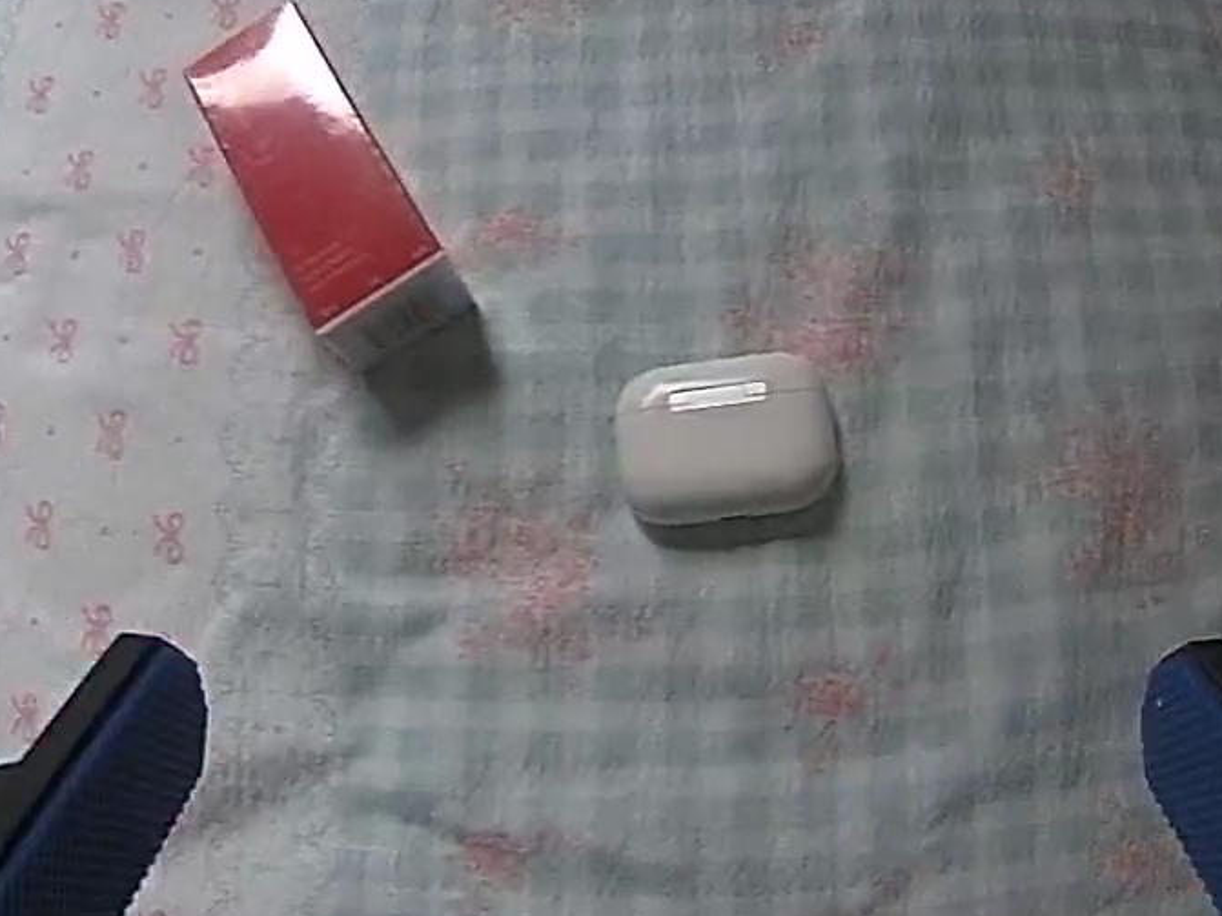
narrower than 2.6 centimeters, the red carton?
no
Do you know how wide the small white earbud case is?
It measures about 5.8 centimeters.
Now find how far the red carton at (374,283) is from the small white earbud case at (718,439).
That's roughly 10.1 centimeters.
